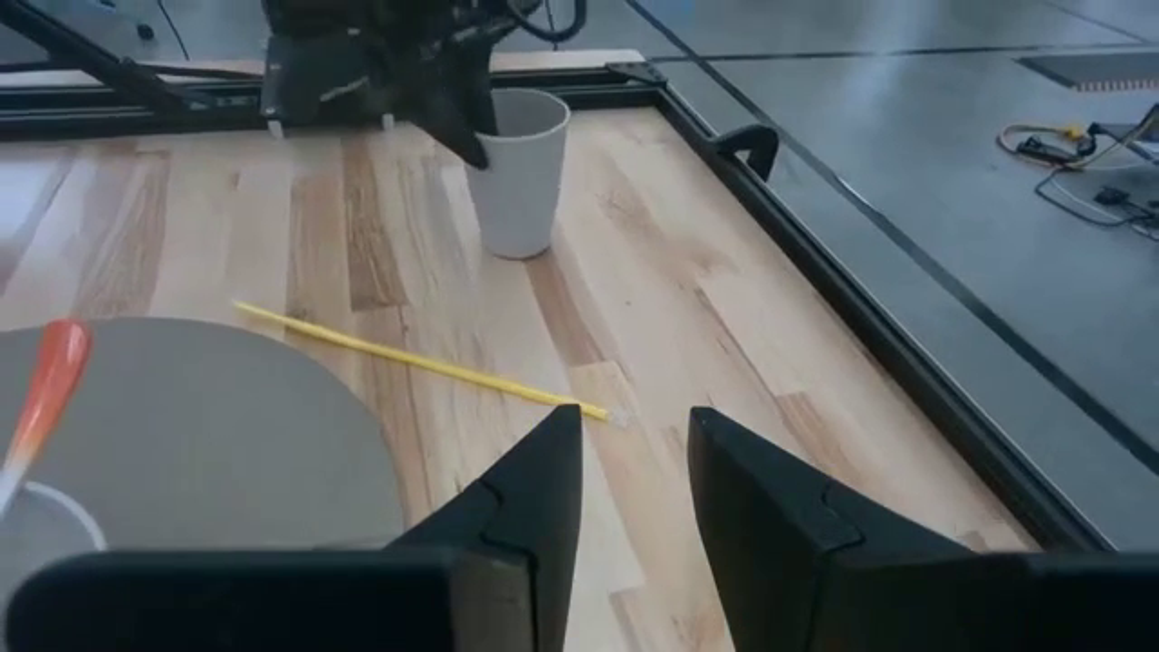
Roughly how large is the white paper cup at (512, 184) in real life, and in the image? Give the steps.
Physical size: about 12.6 cm
Endpoints: (501, 256), (528, 89)
Size in the image = sqrt((528 - 501)^2 + (256 - 89)^2) = 169 px
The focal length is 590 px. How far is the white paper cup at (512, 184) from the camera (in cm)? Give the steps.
Depth = focal length * physical size / size in the image = 590 * 12.6 / 169 = 44.0 cm
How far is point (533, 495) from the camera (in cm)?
7.0
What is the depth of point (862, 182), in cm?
243.1
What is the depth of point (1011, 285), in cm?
202.8
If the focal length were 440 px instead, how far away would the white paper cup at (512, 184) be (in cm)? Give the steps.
Depth = focal length * physical size / size in the image = 440 * 12.6 / 169 = 32.8 cm
